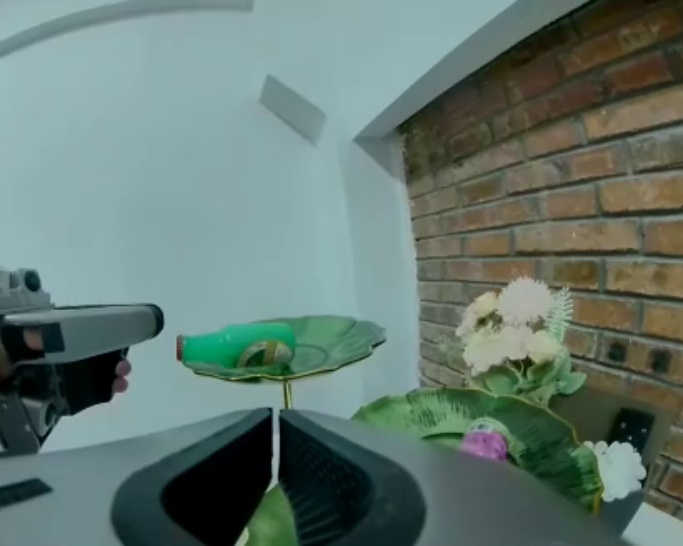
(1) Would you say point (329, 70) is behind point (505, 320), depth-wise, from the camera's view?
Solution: Yes
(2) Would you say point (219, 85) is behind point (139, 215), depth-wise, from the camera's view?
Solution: Yes
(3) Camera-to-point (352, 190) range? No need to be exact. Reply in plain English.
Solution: The distance from the camera to point (352, 190) comes out to 69 cm.
